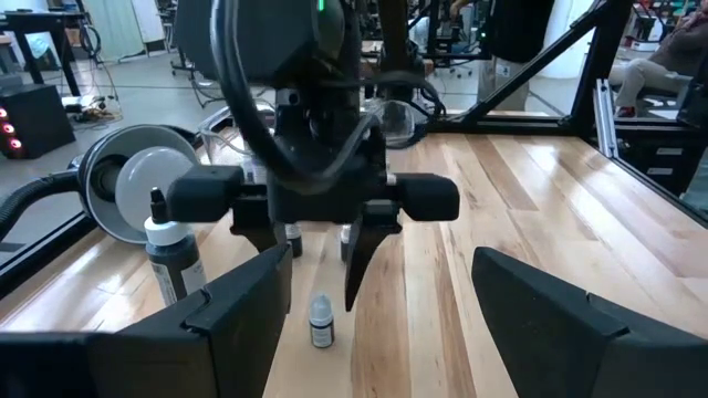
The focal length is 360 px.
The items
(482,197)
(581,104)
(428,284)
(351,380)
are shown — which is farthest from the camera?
(581,104)

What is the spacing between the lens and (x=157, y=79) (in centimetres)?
484.6

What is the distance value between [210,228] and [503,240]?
0.338 meters

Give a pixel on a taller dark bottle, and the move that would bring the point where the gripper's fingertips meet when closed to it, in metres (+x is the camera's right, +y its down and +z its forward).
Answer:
(172, 249), offset (-0.143, 0.015, 0.147)

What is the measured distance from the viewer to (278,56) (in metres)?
0.142

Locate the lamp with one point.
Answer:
[145, 176]

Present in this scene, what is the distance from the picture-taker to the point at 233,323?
67mm

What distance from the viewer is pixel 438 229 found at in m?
0.420

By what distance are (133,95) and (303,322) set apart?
518.1 cm

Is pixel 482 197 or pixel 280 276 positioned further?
pixel 482 197

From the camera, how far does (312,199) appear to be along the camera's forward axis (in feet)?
0.595

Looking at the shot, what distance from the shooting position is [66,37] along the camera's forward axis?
401.0cm

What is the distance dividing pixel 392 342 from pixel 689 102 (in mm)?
800

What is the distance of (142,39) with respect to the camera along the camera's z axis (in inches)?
191.25

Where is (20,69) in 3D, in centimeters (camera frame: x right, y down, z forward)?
(-347.3, -137.1, 366.5)

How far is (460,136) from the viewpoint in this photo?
704 millimetres

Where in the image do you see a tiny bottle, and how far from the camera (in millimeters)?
(321, 324), 264 millimeters

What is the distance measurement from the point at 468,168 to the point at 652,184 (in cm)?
26.5

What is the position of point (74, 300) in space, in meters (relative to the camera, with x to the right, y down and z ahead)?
(-0.254, 0.089, 0.319)

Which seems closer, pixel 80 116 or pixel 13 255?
pixel 13 255
